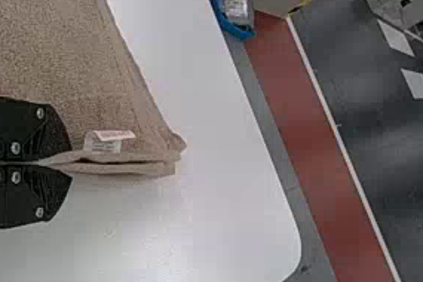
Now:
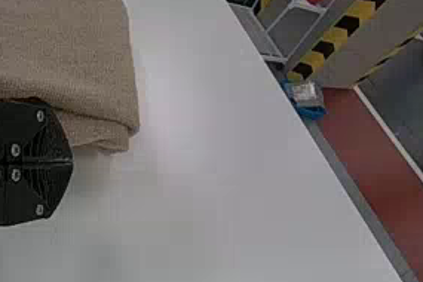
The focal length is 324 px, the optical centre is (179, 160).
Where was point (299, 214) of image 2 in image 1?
[152, 13]
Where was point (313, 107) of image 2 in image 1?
[243, 25]
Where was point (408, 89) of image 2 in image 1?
[335, 34]
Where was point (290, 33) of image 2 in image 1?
out of view
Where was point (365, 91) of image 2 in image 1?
[296, 23]
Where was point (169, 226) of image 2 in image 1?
out of view
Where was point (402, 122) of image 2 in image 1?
[323, 62]
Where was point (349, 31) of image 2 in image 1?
out of view
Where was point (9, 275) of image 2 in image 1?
out of view
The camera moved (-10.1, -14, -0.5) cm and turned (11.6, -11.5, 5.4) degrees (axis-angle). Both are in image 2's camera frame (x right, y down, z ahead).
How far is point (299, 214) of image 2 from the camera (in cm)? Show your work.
Same point in image 1: (152, 13)
Lens distortion: small
Corrected for the turn = (152, 13) rotated by (-11.6, 11.5, -5.4) degrees = (207, 86)
Parallax in y = 86 - 214 = -128 px
Pixels from centre = 86 - 160 = -74 px
Depth = (focal length * move down - pixels from centre * move ahead) / parallax = (324 * (-14) - (-74) * (-0.5)) / (-128) = (-4536 - 37) / (-128) = -4573 / (-128) = 35.7 cm
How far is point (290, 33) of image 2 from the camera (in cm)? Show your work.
Same point in image 1: out of view, so can't triangulate
Estimated depth ~ 217.0 cm
